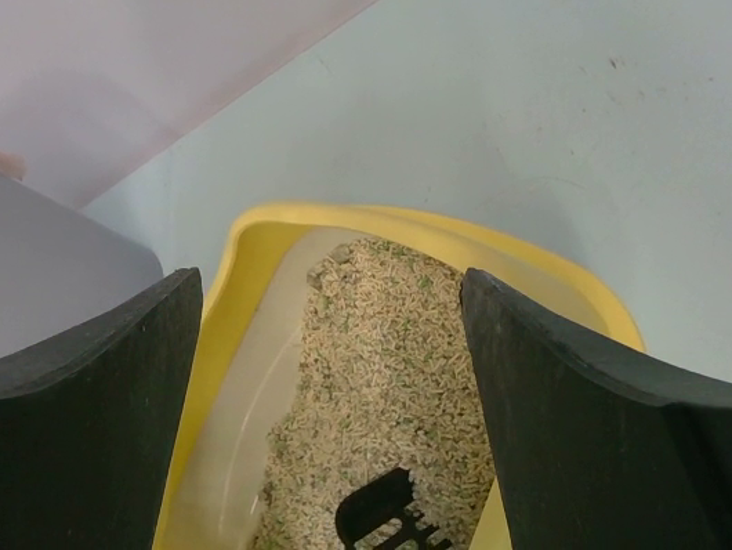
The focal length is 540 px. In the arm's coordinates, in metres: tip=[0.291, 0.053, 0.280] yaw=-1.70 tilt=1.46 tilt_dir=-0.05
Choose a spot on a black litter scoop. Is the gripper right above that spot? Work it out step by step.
Black litter scoop: pixel (381, 502)
Going straight down, the gripper lands at: (599, 428)
Offset right in the picture ≈ -0.140 m
Offset up in the picture ≈ -0.036 m
Picture right, in the arm's axes = (cos(yaw), sin(yaw)) = (cos(-1.70), sin(-1.70)) = (-0.129, -0.992)
Picture up, in the arm's axes = (-sin(yaw), cos(yaw)) = (0.992, -0.129)
Move = offset right × picture right + offset up × picture up = -0.140 × (-0.129, -0.992) + (-0.036) × (0.992, -0.129) = (-0.018, 0.144) m
New position = tip + move = (0.291, 0.053) + (-0.018, 0.144) = (0.273, 0.197) m
Distance to move = √((-0.018)² + 0.144²) = 0.145 m
Lined up (within 0.02 m)? 0.145 ≥ 0.02, so no
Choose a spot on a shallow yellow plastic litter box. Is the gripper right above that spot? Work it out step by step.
Shallow yellow plastic litter box: pixel (243, 376)
Going straight down, the gripper lands at: (599, 428)
Offset right in the picture ≈ -0.243 m
Offset up in the picture ≈ 0.057 m
Picture right, in the arm's axes = (cos(yaw), sin(yaw)) = (cos(-1.70), sin(-1.70)) = (-0.129, -0.992)
Picture up, in the arm's axes = (-sin(yaw), cos(yaw)) = (0.992, -0.129)
Move = offset right × picture right + offset up × picture up = -0.243 × (-0.129, -0.992) + 0.057 × (0.992, -0.129) = (0.088, 0.234) m
New position = tip + move = (0.291, 0.053) + (0.088, 0.234) = (0.379, 0.287) m
Distance to move = √(0.088² + 0.234²) = 0.250 m
Lined up (within 0.02 m)? 0.250 ≥ 0.02, so no
